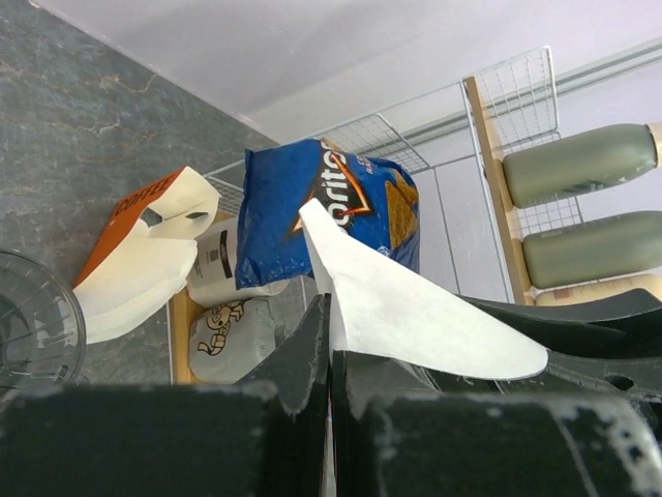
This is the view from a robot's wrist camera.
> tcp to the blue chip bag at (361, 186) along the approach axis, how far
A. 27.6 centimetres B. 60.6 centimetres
A
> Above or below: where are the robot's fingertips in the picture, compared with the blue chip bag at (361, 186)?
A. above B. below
B
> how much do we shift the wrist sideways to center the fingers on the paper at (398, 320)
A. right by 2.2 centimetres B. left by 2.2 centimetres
A
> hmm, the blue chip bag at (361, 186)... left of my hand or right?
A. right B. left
A
